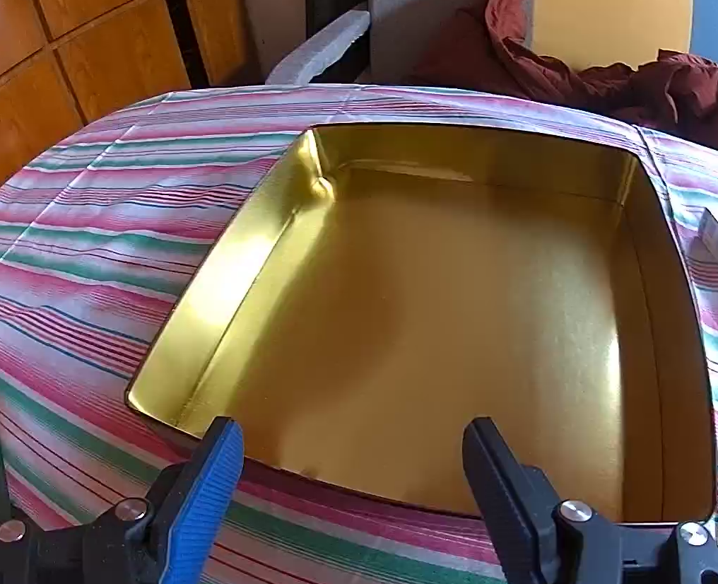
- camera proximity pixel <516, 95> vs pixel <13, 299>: pixel <13, 299>
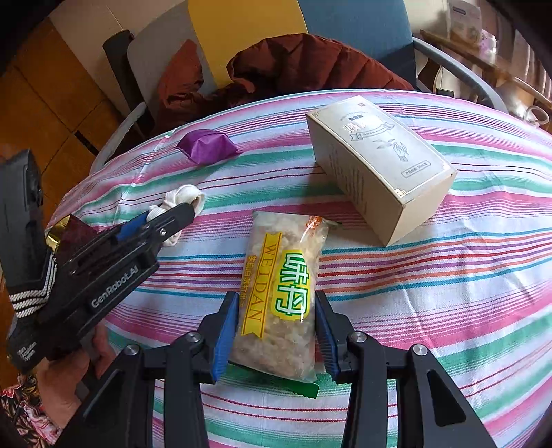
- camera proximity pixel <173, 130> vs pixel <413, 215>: pixel <413, 215>
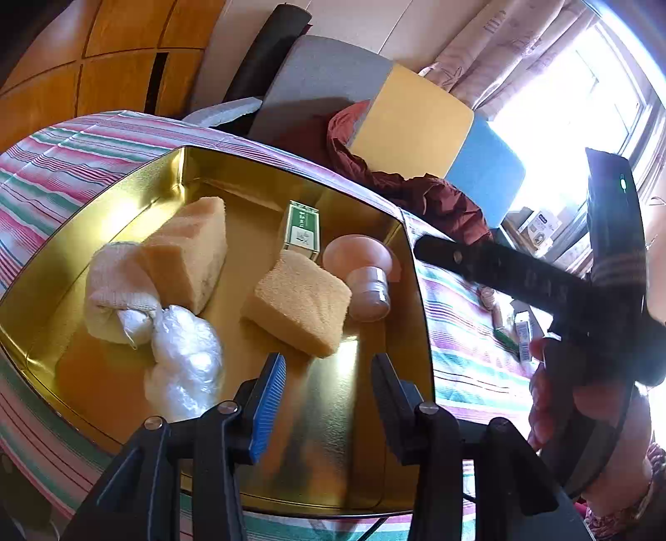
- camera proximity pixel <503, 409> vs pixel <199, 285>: pixel <199, 285>
